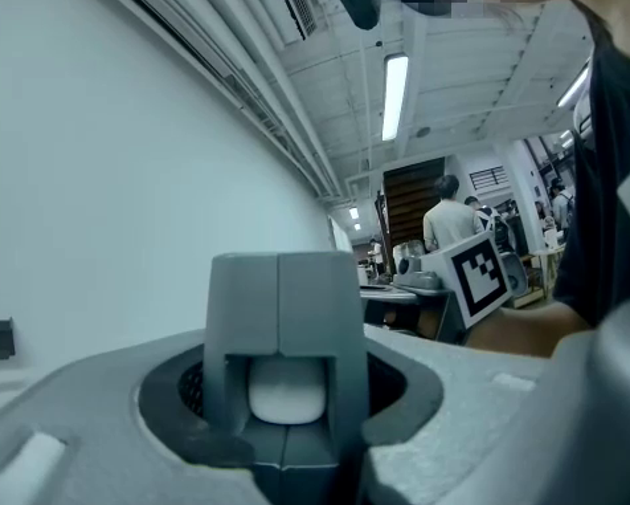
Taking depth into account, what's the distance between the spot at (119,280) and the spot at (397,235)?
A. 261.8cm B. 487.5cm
B

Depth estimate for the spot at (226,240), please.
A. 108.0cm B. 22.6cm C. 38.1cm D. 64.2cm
A

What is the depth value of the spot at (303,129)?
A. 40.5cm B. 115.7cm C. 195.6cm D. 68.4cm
C

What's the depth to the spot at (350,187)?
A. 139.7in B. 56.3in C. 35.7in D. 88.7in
A

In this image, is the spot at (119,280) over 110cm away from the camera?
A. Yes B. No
B

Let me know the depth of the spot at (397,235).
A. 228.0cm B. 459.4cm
B

